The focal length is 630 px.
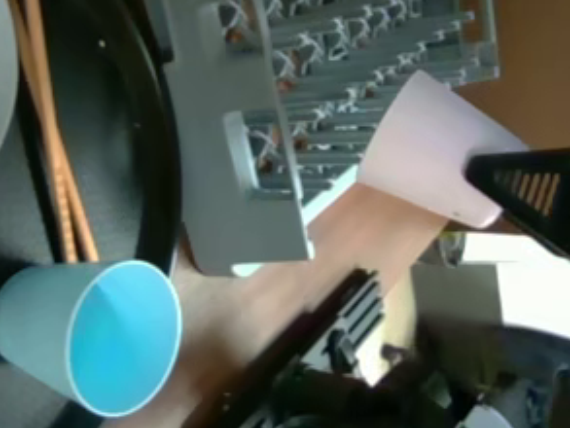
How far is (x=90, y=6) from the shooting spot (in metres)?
0.385

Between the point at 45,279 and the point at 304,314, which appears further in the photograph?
the point at 304,314

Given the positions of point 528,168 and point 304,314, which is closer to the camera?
point 528,168

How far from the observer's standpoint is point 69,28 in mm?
375

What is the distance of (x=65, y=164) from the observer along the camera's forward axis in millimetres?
369

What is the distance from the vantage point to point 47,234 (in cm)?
37.0

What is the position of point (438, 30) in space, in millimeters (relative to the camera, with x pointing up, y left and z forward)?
(212, -176, 730)

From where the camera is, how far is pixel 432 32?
2.359 feet

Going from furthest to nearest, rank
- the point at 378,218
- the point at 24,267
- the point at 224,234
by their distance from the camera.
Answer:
the point at 378,218, the point at 224,234, the point at 24,267

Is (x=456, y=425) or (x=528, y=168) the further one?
(x=456, y=425)

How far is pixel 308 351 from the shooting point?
22.84 inches

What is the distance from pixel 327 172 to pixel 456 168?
24.3 centimetres

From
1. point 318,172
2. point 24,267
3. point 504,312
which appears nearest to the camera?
point 24,267

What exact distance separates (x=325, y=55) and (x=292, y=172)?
0.758 feet

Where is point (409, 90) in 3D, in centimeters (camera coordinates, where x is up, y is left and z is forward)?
(7.3, -7.3, 37.5)

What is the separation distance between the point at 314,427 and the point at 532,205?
283 millimetres

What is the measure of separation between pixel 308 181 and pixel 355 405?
196 millimetres

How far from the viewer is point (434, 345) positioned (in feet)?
9.622

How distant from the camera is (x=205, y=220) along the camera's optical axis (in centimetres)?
46.2

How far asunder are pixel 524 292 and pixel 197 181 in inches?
94.41

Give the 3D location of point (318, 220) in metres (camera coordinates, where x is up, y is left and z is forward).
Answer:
(-0.006, -0.032, 0.635)

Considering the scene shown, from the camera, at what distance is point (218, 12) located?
0.403 meters

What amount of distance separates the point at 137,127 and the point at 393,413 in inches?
11.08
